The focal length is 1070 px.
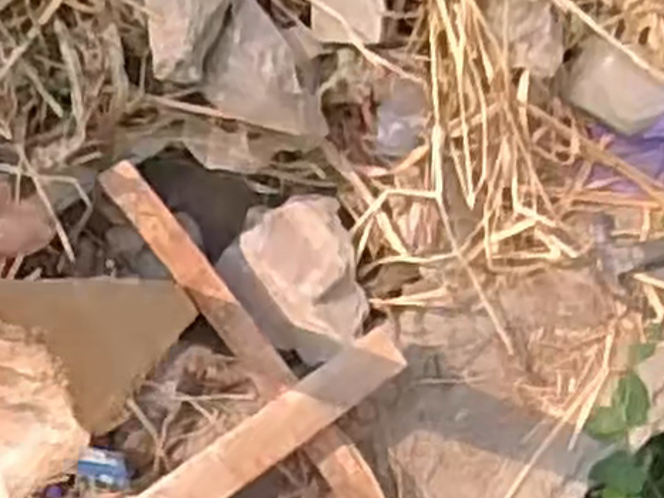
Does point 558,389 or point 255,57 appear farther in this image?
point 558,389

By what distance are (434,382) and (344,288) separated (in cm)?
14.9

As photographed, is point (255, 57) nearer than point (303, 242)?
Yes

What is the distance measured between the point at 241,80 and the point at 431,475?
50.1 cm

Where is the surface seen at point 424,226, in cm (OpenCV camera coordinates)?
(10.7, -2.5, 123.3)

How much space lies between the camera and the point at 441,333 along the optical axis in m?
1.246

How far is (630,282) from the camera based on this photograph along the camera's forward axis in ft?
4.169

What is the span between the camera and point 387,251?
126.0 cm

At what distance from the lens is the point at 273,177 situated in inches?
49.63

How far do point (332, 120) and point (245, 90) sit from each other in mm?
135

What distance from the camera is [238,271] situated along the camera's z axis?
1236mm

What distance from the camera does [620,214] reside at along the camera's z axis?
127.6 cm

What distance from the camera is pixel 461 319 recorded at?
1.241 m

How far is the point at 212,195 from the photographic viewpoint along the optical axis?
1.266 m

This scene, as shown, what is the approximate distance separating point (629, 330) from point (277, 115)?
0.500 m

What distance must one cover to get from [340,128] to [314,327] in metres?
0.229

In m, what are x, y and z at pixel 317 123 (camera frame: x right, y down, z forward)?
(-0.015, -0.135, 1.162)

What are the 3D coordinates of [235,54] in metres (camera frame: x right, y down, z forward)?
(-0.098, -0.197, 1.108)

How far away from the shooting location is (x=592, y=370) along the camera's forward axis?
126.9cm

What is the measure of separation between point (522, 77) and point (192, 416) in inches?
21.15
